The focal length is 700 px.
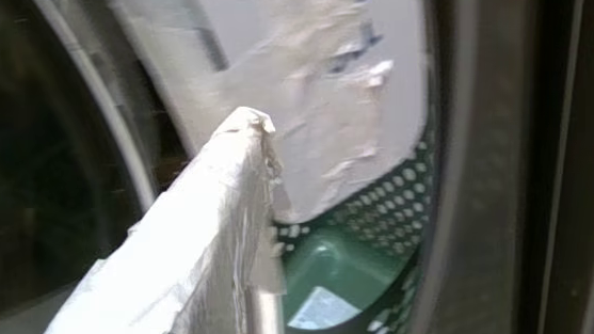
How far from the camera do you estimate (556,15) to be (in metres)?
0.240

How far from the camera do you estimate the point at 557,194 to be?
0.307m

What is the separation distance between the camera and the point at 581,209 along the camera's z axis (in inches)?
12.27

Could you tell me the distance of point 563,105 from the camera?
270mm

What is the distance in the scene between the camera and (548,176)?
0.986 feet
